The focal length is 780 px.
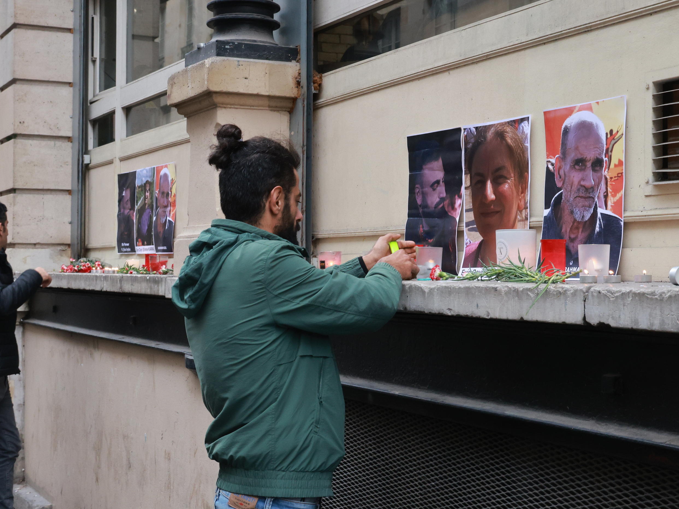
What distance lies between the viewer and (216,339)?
2524 millimetres

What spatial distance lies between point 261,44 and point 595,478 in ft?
9.38

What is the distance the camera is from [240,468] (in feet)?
8.26

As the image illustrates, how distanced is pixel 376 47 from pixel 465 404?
6.64 ft

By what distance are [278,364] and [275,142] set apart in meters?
0.79

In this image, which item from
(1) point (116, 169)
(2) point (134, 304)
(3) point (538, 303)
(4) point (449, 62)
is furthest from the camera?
(1) point (116, 169)

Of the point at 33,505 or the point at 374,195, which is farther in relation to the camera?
the point at 33,505

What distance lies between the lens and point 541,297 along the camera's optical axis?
2.47 meters

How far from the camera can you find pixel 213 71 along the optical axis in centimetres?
420

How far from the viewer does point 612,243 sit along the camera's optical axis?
111 inches

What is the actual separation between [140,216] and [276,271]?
4.24 metres

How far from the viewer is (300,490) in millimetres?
2457

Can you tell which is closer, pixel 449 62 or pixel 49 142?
pixel 449 62

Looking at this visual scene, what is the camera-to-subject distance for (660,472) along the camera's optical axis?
2.38 metres

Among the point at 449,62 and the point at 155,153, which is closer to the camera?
the point at 449,62

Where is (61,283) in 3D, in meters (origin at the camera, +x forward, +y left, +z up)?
(6.57, 2.37, -0.25)

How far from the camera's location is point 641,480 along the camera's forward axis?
245cm

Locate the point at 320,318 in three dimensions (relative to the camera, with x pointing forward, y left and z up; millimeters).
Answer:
(2408, 60, -199)

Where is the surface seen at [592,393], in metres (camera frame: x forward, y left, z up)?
(2.55, -0.83, -0.46)

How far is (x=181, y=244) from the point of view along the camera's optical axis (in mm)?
4609

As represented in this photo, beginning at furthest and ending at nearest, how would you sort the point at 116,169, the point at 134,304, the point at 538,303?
1. the point at 116,169
2. the point at 134,304
3. the point at 538,303

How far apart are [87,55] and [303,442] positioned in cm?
644

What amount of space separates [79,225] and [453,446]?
223 inches
